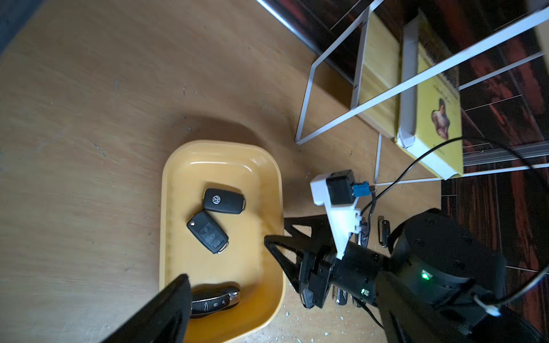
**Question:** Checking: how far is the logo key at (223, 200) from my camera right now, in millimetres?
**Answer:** 310 millimetres

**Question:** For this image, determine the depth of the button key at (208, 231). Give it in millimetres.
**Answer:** 294 millimetres

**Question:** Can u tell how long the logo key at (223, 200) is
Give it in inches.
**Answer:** 2.6 inches

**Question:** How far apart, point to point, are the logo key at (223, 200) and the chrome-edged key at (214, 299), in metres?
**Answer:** 0.136 metres

